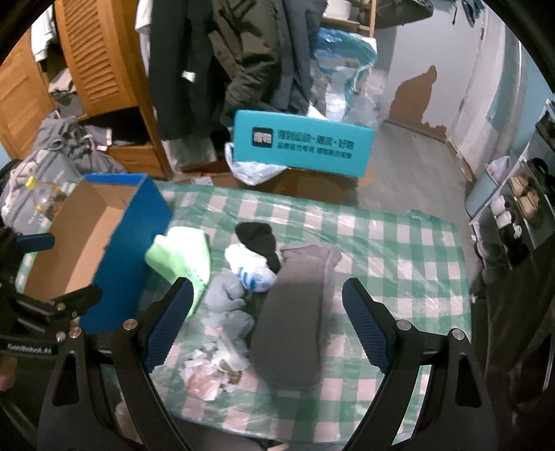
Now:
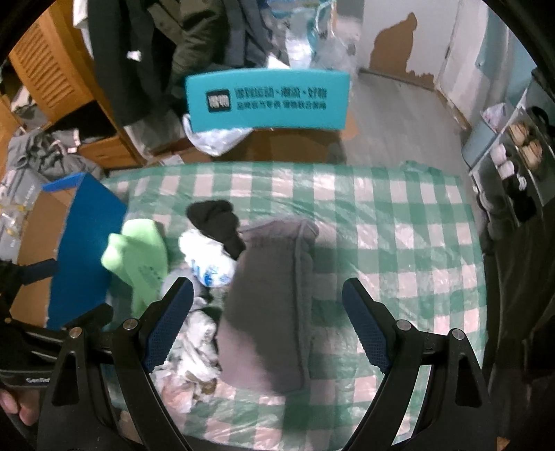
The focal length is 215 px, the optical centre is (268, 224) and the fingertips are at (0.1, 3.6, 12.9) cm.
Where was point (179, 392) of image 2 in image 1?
[208, 380]
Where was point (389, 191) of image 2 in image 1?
[395, 233]
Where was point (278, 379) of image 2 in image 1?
[297, 374]
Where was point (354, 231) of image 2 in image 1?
[365, 261]
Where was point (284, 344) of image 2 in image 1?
[308, 343]
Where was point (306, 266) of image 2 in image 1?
[331, 283]
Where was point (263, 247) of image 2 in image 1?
[300, 264]
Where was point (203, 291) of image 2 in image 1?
[243, 294]
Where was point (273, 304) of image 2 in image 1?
[303, 309]
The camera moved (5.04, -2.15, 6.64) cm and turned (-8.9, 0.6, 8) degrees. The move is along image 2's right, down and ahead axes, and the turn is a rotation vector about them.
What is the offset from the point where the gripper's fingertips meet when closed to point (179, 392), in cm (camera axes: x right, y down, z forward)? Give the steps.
Same point in image 1: (208, 380)
Lens distortion: too large to triangulate
Depth ≈ 17.6 cm
Right of the camera ≈ -10.4 cm
Down from the camera ≈ 19.6 cm
From the fingertips = (right, down, depth) − fingertips = (-10.4, 19.6, 17.6) − (0.1, 3.6, 12.9) = (-10.5, 16.0, 4.7) cm
Would closing now pinch that exact spot? no
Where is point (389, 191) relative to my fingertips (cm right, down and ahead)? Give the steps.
Same point in image 1: (395, 233)
Lens distortion: too large to triangulate
Depth ≈ 28.4 cm
Right of the camera ≈ 18.1 cm
Down from the camera ≈ -5.0 cm
From the fingertips = (right, down, depth) − fingertips = (18.1, -5.0, 28.4) − (0.1, 3.6, 12.9) = (18.0, -8.6, 15.5) cm
Would closing now pinch that exact spot? no
